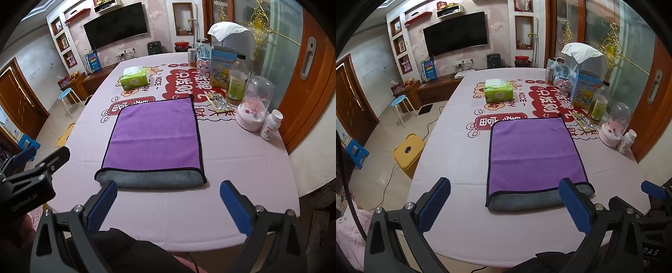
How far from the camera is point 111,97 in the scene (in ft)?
1.898

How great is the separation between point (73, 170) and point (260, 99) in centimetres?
66.4

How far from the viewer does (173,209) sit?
27.8cm

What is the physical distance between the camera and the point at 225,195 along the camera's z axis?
0.328 ft

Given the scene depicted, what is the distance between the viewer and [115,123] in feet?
1.503

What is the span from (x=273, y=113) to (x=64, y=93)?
263.6cm

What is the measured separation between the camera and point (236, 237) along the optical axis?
213mm

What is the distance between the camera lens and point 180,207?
0.911ft

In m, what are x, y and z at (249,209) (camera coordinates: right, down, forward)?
(0.054, 0.044, 0.065)

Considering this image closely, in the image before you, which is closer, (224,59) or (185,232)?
(185,232)

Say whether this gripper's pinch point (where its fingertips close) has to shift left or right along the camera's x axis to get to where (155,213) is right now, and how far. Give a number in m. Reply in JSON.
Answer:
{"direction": "left", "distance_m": 0.033}

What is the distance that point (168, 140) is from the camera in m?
0.383

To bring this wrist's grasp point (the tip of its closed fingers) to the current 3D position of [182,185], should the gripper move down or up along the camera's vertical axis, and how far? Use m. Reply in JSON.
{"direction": "down", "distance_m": 0.062}

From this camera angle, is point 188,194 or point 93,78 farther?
point 93,78

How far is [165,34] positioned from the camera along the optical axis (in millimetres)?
1558

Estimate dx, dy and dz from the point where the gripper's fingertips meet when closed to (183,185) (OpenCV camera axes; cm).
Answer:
(3.5, 6.1, 16.6)

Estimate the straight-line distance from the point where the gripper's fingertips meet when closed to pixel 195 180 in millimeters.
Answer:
183

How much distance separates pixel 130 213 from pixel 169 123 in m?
0.298

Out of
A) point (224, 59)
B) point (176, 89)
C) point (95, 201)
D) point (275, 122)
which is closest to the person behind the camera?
point (95, 201)

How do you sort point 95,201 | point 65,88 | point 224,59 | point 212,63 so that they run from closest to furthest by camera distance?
point 95,201, point 224,59, point 212,63, point 65,88

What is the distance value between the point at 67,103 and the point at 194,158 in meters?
3.309

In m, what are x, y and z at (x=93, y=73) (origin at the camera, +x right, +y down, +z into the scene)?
(-1.536, -1.459, 2.000)

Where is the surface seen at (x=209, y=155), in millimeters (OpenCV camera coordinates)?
(113, 32, 344)

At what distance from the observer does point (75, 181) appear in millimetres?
343

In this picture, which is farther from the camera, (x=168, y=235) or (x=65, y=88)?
(x=65, y=88)

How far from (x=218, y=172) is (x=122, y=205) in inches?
10.50

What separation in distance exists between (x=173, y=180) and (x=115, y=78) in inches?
29.64
